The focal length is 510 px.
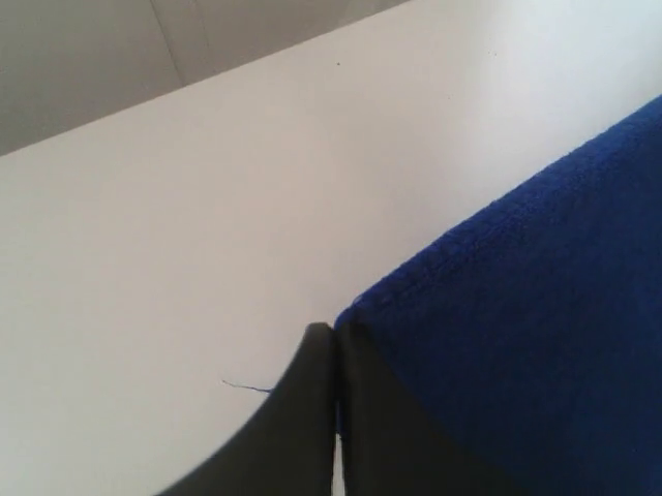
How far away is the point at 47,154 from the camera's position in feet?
1.274

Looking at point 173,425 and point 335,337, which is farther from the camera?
point 173,425

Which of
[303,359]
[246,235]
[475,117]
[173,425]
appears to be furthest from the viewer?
[475,117]

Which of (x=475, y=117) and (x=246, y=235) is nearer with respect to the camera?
(x=246, y=235)

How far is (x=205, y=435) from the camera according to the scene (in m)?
0.266

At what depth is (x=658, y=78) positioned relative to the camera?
40.3cm

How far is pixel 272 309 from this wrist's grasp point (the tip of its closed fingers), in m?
0.188

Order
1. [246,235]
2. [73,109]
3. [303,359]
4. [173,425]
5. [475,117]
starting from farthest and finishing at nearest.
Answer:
[73,109], [475,117], [246,235], [173,425], [303,359]

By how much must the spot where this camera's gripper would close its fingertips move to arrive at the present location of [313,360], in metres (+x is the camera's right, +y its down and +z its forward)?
(-0.005, -0.006, -0.023)

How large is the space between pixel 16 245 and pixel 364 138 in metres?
0.249

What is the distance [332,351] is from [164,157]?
0.314m

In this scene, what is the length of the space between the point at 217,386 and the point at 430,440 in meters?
0.229

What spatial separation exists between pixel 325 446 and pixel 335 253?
25.2cm

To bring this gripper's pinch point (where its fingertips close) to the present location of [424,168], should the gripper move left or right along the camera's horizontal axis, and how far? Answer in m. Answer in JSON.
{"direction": "right", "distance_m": 0.066}

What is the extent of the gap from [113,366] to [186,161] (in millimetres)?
154

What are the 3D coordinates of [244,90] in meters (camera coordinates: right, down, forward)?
(-0.069, -0.111, 0.419)

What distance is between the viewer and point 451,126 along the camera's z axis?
15.05 inches

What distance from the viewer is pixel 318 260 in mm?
320

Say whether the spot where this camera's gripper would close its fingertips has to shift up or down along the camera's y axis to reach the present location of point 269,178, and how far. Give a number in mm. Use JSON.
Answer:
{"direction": "up", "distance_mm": 65}

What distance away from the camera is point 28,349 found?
29.7 cm

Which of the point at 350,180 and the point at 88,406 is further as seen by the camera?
the point at 350,180

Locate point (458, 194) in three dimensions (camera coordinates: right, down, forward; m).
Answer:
(0.088, -0.021, 0.345)

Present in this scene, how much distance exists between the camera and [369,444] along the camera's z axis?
70mm

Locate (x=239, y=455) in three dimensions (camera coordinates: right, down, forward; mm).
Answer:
(-12, 30, 68)

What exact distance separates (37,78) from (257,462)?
0.456m

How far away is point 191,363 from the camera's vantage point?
0.943ft

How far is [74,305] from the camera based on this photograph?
0.312 meters
